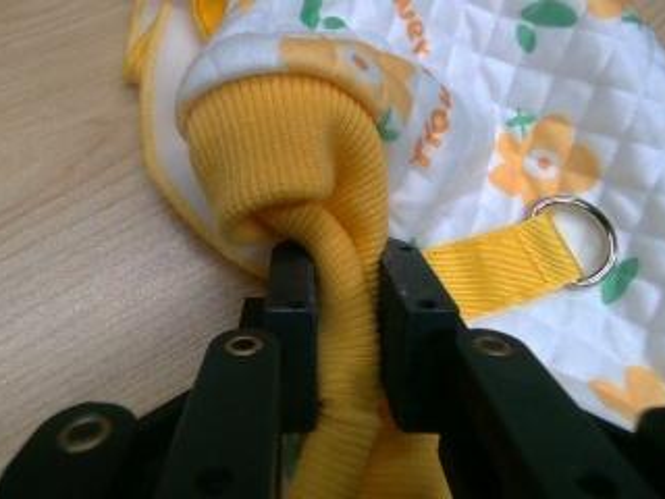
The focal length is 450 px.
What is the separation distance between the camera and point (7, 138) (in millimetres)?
112

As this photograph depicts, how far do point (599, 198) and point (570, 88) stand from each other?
0.037 m

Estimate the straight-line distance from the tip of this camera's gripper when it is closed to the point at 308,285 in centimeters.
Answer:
3.4

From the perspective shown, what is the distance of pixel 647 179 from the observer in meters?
0.126

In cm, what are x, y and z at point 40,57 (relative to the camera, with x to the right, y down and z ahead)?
(-8.4, -5.5, 12.3)

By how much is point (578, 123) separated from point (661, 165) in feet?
0.076

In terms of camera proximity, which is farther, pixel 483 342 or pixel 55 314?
pixel 55 314

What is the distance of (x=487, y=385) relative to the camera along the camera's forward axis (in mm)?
64

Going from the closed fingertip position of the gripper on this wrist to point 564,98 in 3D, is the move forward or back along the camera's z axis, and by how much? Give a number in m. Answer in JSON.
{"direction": "forward", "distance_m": 0.020}

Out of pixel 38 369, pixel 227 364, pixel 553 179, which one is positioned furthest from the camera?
pixel 553 179

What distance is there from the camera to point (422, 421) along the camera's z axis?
80 mm

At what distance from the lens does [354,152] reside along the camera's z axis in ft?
0.281

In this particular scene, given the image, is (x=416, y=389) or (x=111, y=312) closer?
(x=416, y=389)

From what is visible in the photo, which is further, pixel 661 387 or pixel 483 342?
pixel 661 387

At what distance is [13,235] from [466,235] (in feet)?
0.359

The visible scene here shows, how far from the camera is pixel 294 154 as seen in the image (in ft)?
0.260

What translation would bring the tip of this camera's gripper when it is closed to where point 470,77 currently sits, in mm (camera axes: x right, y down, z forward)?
(40, -58, 23)

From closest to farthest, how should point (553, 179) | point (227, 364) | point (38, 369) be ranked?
1. point (227, 364)
2. point (38, 369)
3. point (553, 179)

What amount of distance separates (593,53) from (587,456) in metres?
0.116

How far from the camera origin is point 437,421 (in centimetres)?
8.0

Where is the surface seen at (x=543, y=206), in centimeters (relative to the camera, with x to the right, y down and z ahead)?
(5.3, -1.1, 11.7)

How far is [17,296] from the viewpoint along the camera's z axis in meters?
0.099

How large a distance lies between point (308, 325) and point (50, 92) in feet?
0.341

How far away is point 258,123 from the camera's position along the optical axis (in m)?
0.078

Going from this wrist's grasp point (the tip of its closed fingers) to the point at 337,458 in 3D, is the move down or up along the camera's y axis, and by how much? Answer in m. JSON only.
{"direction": "down", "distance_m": 0.030}

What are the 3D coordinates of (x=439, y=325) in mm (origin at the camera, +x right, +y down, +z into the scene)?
(17, 12, 76)

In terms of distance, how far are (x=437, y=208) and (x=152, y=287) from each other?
7.1 cm
